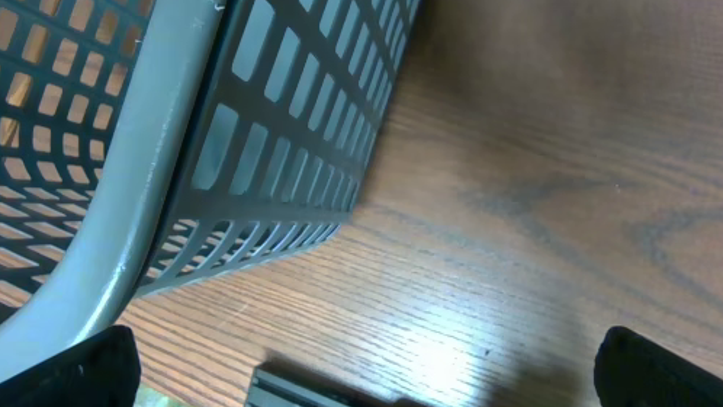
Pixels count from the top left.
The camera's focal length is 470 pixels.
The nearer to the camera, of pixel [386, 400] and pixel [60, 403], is pixel [60, 403].
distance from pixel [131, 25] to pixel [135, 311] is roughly 236mm
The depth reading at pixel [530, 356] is 325mm.
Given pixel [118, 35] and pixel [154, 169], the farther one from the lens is pixel [118, 35].
